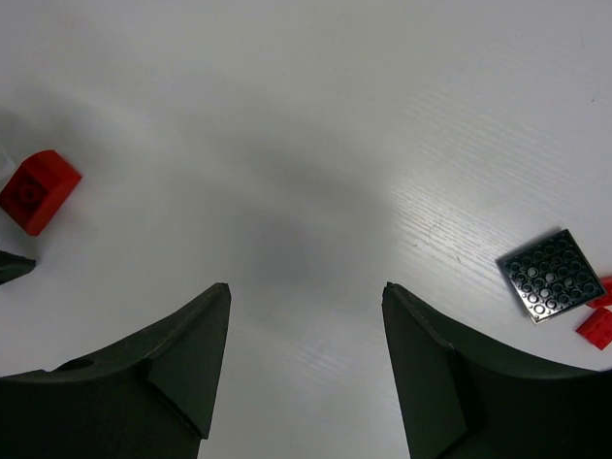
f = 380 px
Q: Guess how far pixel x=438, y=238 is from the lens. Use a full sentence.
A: The range from the camera to pixel x=438, y=238 is 26.3 cm.
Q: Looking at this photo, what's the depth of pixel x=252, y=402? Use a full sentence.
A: The range from the camera to pixel x=252, y=402 is 29.4 cm.
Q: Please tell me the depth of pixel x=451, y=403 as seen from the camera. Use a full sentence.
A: The z-distance from the camera to pixel x=451, y=403 is 7.9 cm.
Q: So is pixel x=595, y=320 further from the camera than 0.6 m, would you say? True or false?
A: false
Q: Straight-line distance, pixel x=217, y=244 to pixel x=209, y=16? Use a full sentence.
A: The Euclidean distance from pixel x=217, y=244 to pixel x=209, y=16 measures 16.4 cm.
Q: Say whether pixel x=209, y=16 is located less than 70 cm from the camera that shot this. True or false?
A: true
